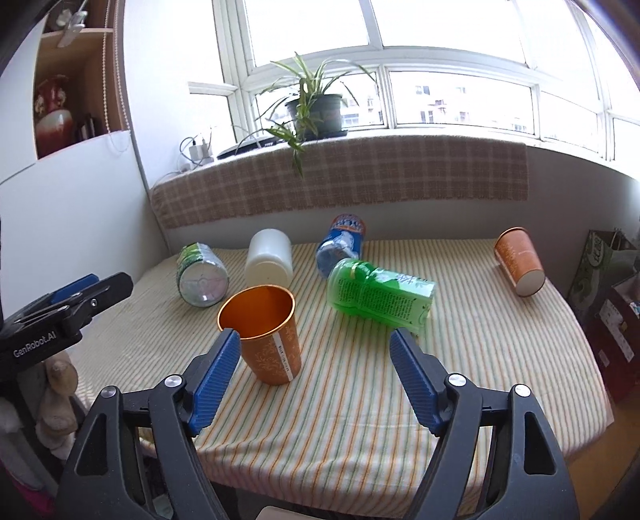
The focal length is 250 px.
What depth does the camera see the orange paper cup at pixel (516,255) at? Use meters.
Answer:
0.247 m
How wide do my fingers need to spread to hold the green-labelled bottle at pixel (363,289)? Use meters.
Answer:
0.054 m
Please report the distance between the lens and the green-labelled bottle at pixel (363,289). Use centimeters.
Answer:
25.3 cm
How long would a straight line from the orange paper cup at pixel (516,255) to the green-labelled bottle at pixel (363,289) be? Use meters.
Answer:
0.220 m
